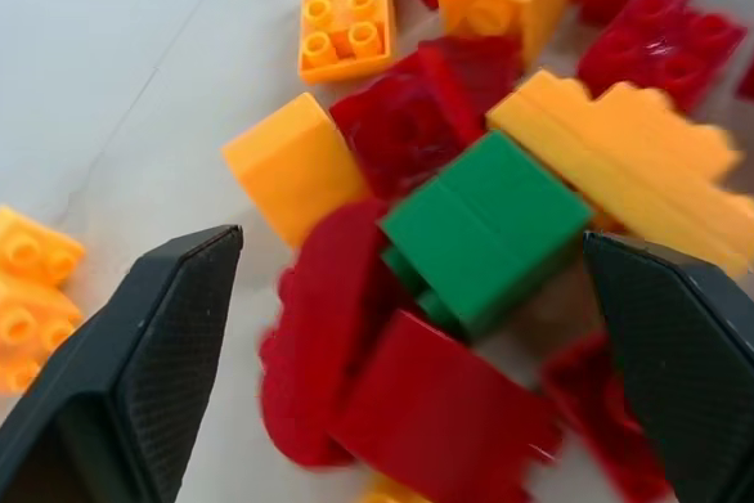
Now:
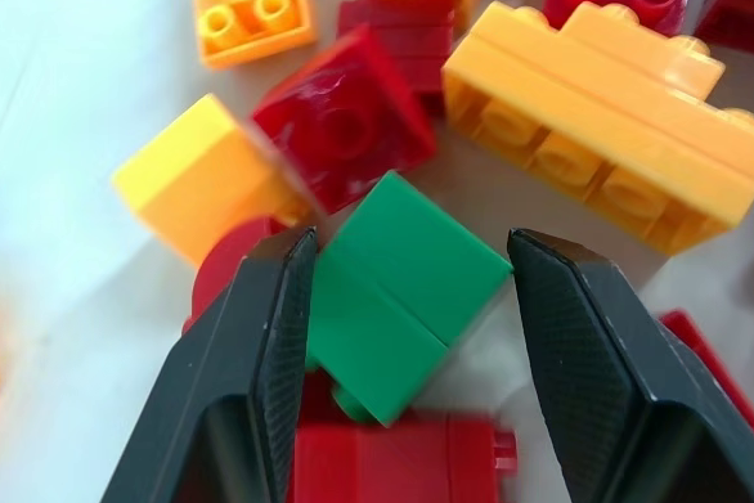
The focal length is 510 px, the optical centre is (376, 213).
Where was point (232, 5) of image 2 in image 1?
[329, 34]
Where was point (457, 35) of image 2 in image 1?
[515, 76]
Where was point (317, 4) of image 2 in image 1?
[399, 42]
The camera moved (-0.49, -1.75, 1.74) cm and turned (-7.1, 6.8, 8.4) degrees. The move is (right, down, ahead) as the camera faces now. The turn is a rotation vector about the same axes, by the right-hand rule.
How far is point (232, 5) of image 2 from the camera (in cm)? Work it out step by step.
Same point in image 1: (329, 34)
Lens distortion: small
Without the rotation = (329, 34) rotated by (7.1, -6.8, -8.4) degrees = (230, -31)
Disparity in y = -31 − 5 = -36 px
Pixels from centre = -31 − 213 = -244 px
Depth = (focal length × move down − pixels from centre × move ahead) / disparity = (510 × (-1.75) − (-244) × 1.74) / (-36) = (-892.5 − (-424.56)) / (-36) = -467.94 / (-36) = 13.0 cm
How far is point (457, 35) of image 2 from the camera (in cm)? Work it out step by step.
Same point in image 1: (515, 76)
Lens distortion: small
Without the rotation = (515, 76) rotated by (7.1, -6.8, -8.4) degrees = (430, -5)
Disparity in y = -5 − 35 = -40 px
Pixels from centre = -5 − 213 = -218 px
Depth = (focal length × move down − pixels from centre × move ahead) / disparity = (510 × (-1.75) − (-218) × 1.74) / (-40) = (-892.5 − (-379.32)) / (-40) = -513.18 / (-40) = 12.8 cm
